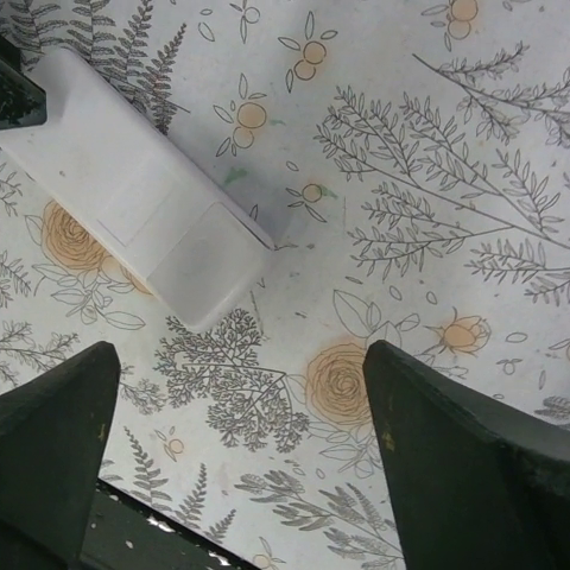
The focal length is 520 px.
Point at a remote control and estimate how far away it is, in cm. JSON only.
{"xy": [138, 189], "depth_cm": 22.1}
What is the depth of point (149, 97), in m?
0.232
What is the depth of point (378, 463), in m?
0.240
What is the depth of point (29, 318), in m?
0.260
